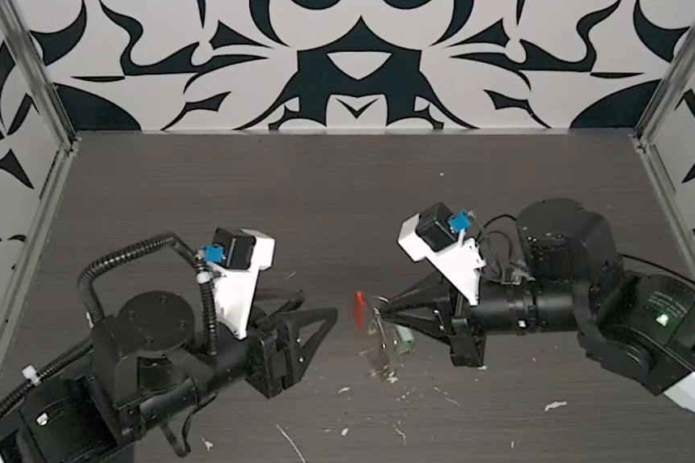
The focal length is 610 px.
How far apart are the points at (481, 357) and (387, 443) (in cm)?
35.6
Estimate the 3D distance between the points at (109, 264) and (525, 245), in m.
0.326
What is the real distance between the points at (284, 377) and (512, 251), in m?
0.234
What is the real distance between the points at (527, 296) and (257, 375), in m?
0.249
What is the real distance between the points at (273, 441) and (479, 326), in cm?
42.8
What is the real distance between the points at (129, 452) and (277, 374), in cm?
13.2
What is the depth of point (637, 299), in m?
0.492
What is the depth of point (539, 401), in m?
0.885
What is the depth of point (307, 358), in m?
0.570
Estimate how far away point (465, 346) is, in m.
0.558
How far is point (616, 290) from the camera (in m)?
0.511
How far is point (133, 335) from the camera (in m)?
0.442
